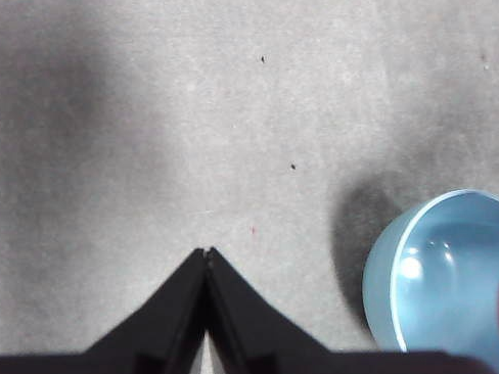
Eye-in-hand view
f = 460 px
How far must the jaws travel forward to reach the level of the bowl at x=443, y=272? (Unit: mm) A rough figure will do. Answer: 163 millimeters.
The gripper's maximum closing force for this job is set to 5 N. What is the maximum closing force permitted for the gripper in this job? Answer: 5 N
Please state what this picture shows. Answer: The picture shows a light blue bowl-like container at the right edge of a speckled grey surface, with dark gripper parts at the bottom.
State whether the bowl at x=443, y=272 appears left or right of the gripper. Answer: Right.
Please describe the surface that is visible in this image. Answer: A plain grey surface with small dark specks
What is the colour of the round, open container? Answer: The container is light blue.
